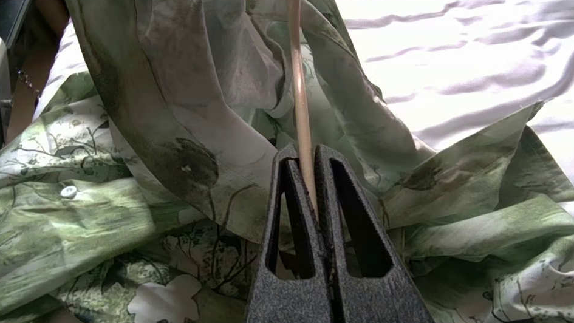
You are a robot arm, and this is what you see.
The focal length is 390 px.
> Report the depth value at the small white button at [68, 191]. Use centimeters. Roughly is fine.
Approx. 31 cm
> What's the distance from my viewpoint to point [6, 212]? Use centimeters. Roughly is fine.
Approx. 30 cm
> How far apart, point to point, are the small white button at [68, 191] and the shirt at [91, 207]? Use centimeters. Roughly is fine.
Approx. 3 cm
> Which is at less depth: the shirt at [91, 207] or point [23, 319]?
Point [23, 319]
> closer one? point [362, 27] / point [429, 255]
Point [429, 255]
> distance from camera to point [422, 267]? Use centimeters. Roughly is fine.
Approx. 26 cm
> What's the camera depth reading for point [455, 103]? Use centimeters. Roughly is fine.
Approx. 36 cm
